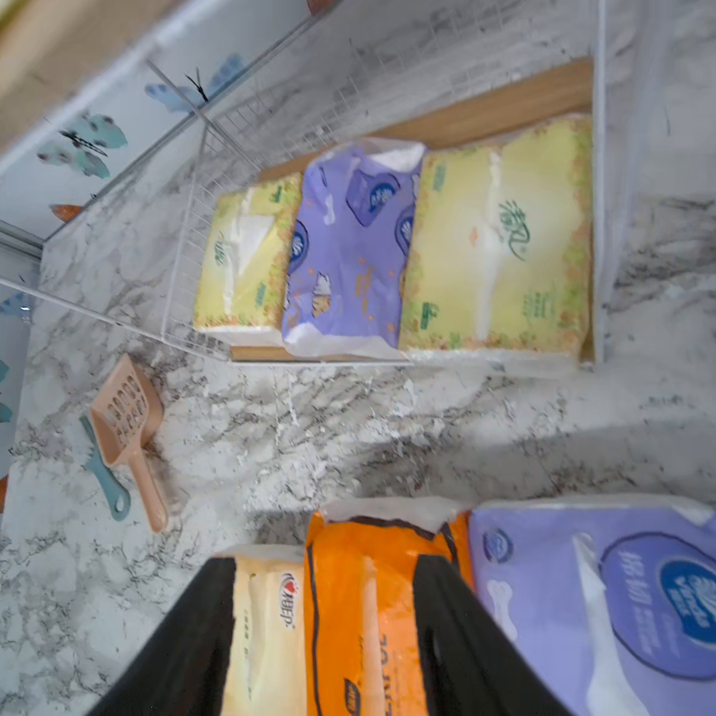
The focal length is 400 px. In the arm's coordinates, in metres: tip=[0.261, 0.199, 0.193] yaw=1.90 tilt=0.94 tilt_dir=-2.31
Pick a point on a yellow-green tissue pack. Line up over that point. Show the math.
Yellow-green tissue pack: at (499, 264)
Spot straight below the gripper: (455, 543)
Error right in the image ≈ 0.036 m
Error up in the image ≈ 0.130 m
Image right, in the arm's axes = (cos(yaw), sin(yaw)) = (cos(1.90), sin(1.90)) = (-0.323, 0.946)
Image up, in the arm's axes = (-sin(yaw), cos(yaw)) = (-0.946, -0.323)
Move = error right × image right + error up × image up = 0.036 × (-0.323, 0.946) + 0.130 × (-0.946, -0.323) = (-0.135, -0.008) m
New position = tip + move = (0.261, 0.199) + (-0.135, -0.008) = (0.126, 0.191) m
Length of the move = √((-0.135)² + (-0.008)²) = 0.135 m
Lined up before the move (within 0.02 m)? 0.135 ≥ 0.02, so no
